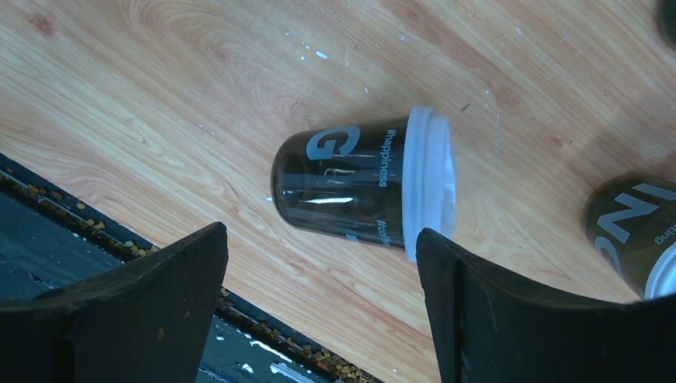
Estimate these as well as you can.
The gap between the jaw tips and the round white plastic lid at pixel (658, 287) is about 177 millimeters.
The cup at pixel (362, 177) is located 37 millimeters from the end effector's fingertips.
